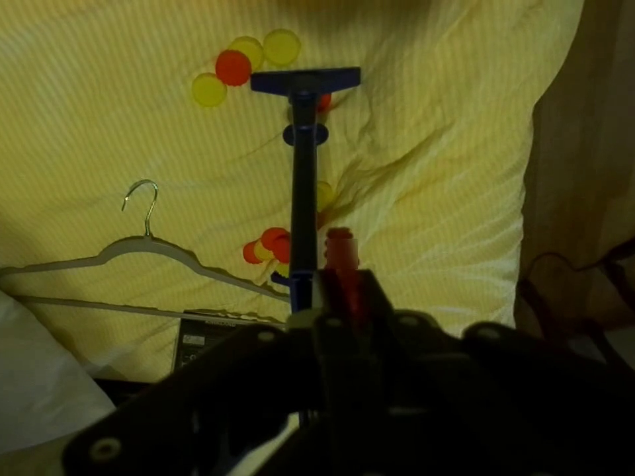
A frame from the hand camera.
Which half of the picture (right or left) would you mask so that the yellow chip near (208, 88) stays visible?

Right

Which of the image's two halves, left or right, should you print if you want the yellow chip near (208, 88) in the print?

Left

